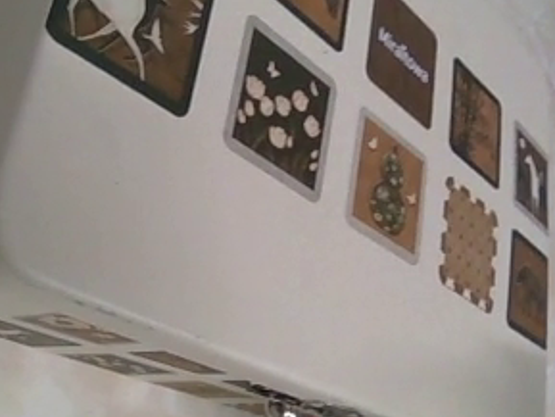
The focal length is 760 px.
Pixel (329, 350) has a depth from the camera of 0.201m.
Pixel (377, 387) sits 0.216m from the camera.
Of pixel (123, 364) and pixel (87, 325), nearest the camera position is pixel (87, 325).
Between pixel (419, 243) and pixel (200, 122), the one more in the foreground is pixel (200, 122).
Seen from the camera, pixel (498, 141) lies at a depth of 0.299m.
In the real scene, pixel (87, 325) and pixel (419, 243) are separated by 0.118m, point to point.
